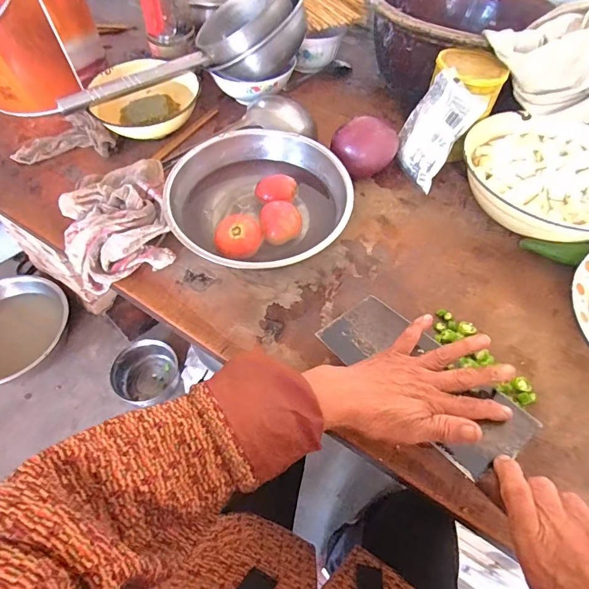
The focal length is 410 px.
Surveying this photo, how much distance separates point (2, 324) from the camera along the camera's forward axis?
3.827 feet

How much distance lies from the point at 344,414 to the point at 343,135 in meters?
0.417

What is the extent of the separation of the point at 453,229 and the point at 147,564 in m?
0.521

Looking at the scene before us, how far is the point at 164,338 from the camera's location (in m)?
1.139

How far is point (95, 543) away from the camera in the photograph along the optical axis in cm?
23.4

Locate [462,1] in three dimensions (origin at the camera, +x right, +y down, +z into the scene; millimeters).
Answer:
(313, -547, 757)

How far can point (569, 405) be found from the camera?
44.2 centimetres

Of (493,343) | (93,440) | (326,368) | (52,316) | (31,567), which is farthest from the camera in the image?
(52,316)

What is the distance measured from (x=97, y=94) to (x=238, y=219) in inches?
11.85

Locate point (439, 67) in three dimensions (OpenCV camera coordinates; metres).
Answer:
(0.205, -0.321, 0.573)

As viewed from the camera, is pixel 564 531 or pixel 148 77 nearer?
pixel 564 531

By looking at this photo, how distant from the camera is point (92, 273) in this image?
51.8 centimetres

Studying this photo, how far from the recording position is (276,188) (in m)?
0.566

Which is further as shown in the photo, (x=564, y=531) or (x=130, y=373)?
(x=130, y=373)

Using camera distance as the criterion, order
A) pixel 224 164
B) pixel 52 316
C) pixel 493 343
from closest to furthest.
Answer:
pixel 493 343 < pixel 224 164 < pixel 52 316

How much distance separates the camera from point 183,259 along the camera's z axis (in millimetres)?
552

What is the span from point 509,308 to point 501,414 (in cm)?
19.1

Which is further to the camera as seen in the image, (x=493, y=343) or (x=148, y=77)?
(x=148, y=77)

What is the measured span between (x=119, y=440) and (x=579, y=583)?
0.314 metres

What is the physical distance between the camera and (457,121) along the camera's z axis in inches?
21.48

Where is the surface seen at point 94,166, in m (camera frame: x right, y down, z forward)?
(-0.318, -0.204, 0.645)

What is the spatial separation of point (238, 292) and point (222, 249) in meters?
0.059

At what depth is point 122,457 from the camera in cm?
26.9
